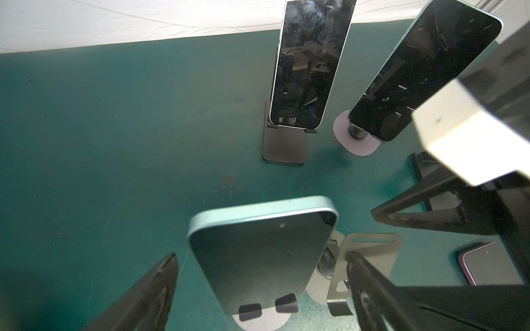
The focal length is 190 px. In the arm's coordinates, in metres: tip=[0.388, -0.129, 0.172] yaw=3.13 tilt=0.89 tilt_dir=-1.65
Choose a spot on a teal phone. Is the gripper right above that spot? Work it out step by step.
Teal phone: at (258, 251)
Where the gripper would land: (258, 264)
Gap right in the picture ≈ 0.000 m
Gap up in the picture ≈ 0.006 m
Picture right, in the arm's axes = (cos(yaw), sin(yaw)) = (cos(3.13), sin(3.13)) = (-1.000, 0.012)
Picture up, in the arm's axes = (-sin(yaw), cos(yaw)) = (-0.012, -1.000)
Move = gap right × picture right + gap up × picture up = 0.000 × (-1.000, 0.012) + 0.006 × (-0.012, -1.000) = (0.000, -0.006) m
Goal = tip + move = (0.388, -0.129) + (0.000, -0.006) = (0.388, -0.135) m
Length of the move = √(0.000² + (-0.006)²) = 0.006 m
Lined up (within 0.02 m)? 0.006 < 0.02, so yes
